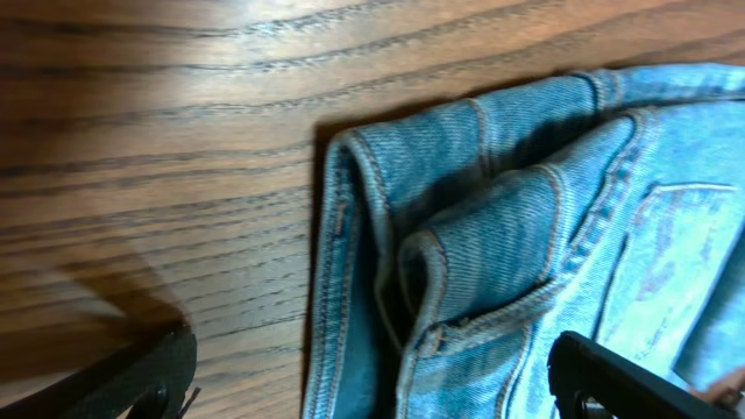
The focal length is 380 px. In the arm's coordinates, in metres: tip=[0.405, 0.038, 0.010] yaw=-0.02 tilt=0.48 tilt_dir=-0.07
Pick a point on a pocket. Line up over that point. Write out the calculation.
Pocket: pixel (683, 227)
Spot straight below the gripper: (342, 300)
Error right in the image: about 0.170 m
Error up in the image: about -0.014 m (as if seen from straight overhead; perspective puts the point's pixel above the landing spot)
Image right, in the arm's axes = (cos(yaw), sin(yaw)) = (cos(-0.02), sin(-0.02)) = (1.000, -0.020)
Image up, in the arm's axes = (-sin(yaw), cos(yaw)) = (0.020, 1.000)
Move = error right * image right + error up * image up = 0.170 * (1.000, -0.020) + (-0.014) * (0.020, 1.000) = (0.170, -0.017) m
New position = tip + move = (0.405, 0.038) + (0.170, -0.017) = (0.575, 0.021) m
Distance to move = sqrt(0.170^2 + (-0.017)^2) = 0.171 m
Lined up already (within 0.02 m)? 0.171 >= 0.02, so no
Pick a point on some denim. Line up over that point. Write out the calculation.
Denim: pixel (533, 207)
Spot straight below the gripper: (342, 300)
Error right in the image: about 0.034 m
Error up in the image: about 0.037 m
Image right, in the arm's axes = (cos(yaw), sin(yaw)) = (cos(-0.02), sin(-0.02)) = (1.000, -0.020)
Image up, in the arm's axes = (-sin(yaw), cos(yaw)) = (0.020, 1.000)
Move = error right * image right + error up * image up = 0.034 * (1.000, -0.020) + 0.037 * (0.020, 1.000) = (0.035, 0.036) m
New position = tip + move = (0.405, 0.038) + (0.035, 0.036) = (0.440, 0.074) m
Distance to move = sqrt(0.035^2 + 0.036^2) = 0.050 m
Lined up already (within 0.02 m)? 0.050 >= 0.02, so no
